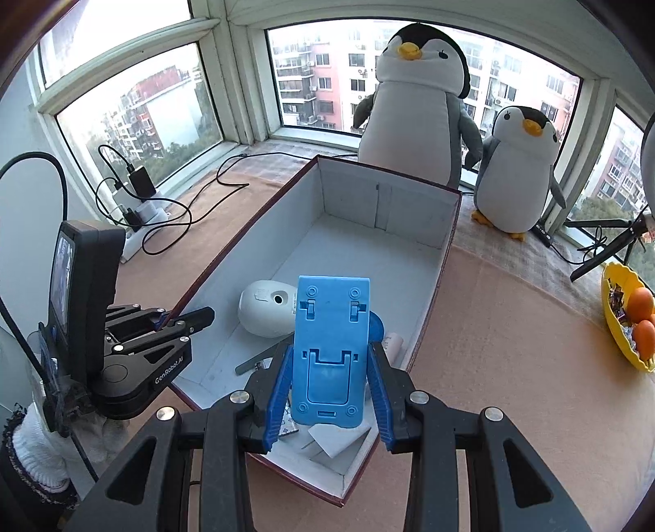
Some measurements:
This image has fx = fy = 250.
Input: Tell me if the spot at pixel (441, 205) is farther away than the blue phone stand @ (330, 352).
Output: yes
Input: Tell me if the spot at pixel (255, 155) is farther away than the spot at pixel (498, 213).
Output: yes
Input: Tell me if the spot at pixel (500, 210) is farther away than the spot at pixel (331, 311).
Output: yes
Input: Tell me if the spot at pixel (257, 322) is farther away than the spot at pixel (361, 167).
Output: no
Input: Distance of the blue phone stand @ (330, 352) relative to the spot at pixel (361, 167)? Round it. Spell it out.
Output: ten inches
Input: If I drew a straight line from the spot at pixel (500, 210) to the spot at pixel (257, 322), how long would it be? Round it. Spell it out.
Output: fifteen inches
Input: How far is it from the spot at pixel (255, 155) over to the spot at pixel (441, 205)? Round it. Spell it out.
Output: seventeen inches
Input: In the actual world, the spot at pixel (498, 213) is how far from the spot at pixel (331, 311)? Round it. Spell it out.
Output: fourteen inches
